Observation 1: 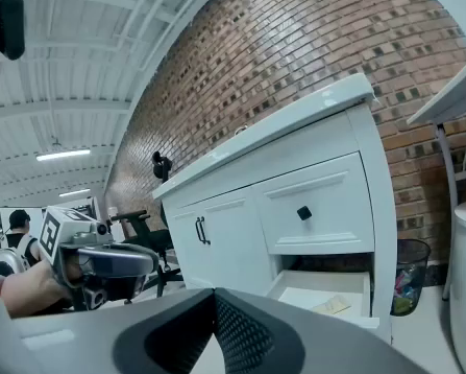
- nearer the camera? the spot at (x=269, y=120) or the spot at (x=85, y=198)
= spot at (x=269, y=120)
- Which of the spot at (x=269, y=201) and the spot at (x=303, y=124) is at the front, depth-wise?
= spot at (x=303, y=124)
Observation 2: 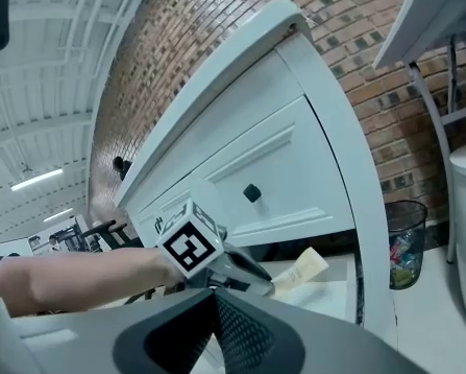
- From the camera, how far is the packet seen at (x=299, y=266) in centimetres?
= 23.4
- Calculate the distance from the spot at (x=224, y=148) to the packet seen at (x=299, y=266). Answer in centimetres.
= 25.7
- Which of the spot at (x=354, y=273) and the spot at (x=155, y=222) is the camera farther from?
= spot at (x=155, y=222)
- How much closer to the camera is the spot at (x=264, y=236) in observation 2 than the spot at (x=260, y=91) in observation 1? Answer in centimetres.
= 57.7
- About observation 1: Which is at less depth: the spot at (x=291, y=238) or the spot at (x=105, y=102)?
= spot at (x=291, y=238)
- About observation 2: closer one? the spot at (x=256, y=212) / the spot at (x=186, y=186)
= spot at (x=256, y=212)
